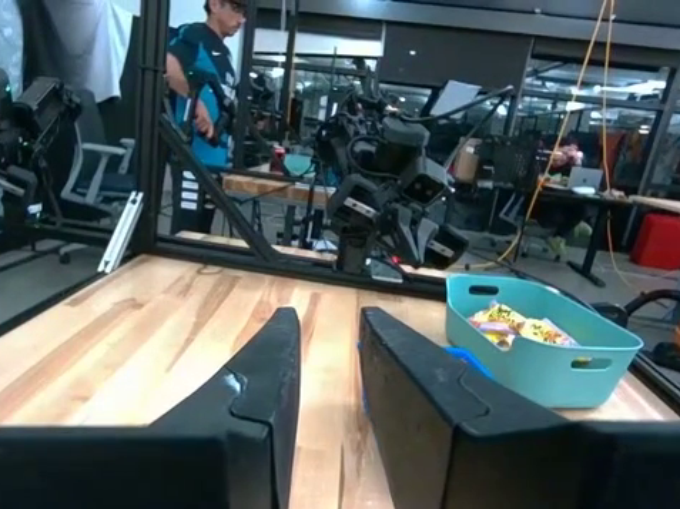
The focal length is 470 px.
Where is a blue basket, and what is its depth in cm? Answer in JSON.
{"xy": [562, 377], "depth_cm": 44.9}
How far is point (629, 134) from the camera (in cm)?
438.5
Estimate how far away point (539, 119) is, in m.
4.370
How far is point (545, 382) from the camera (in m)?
0.454
